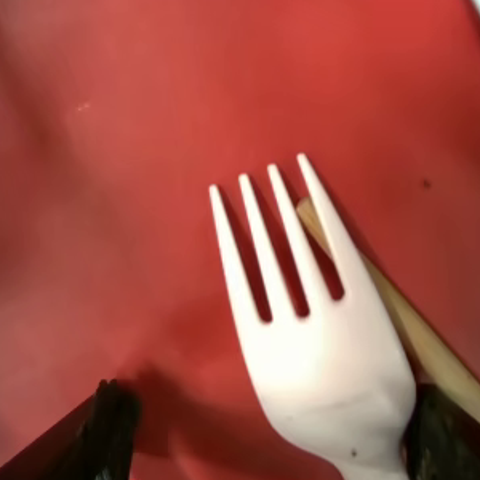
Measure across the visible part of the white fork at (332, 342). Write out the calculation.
True size ≈ 2.6 cm
Edges: (250, 374), (389, 321)
Apparent size = √((389 − 250)² + (374 − 321)²) = 149 px
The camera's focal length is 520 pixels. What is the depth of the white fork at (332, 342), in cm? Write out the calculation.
Distance from the camera = focal length × true size / apparent size = 520 × 2.6 / 149 = 9.1 cm
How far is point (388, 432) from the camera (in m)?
0.090
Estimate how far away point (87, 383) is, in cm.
9.6
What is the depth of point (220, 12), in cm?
8.1
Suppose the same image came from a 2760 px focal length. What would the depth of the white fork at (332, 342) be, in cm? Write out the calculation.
Distance from the camera = focal length × true size / apparent size = 2760 × 2.6 / 149 = 48.2 cm
